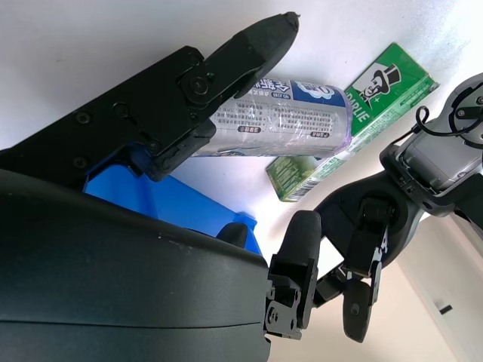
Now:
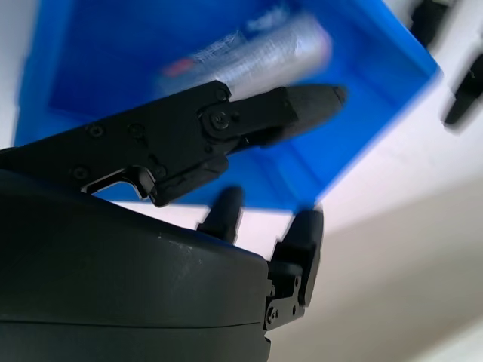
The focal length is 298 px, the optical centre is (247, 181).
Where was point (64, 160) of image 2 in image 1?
on the gripper
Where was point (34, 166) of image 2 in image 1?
on the gripper
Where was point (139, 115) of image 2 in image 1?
on the gripper
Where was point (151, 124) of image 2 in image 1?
on the gripper
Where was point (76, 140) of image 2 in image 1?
on the gripper
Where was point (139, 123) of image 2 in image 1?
on the gripper
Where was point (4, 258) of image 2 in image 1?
on the gripper
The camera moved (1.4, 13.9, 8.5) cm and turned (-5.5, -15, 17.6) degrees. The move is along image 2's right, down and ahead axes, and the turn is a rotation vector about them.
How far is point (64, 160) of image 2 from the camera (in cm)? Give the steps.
Same point in image 1: it moves with the camera, so can't triangulate
Depth: about 6.5 cm
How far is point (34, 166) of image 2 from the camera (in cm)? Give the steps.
Same point in image 1: it moves with the camera, so can't triangulate
Depth: about 6.2 cm
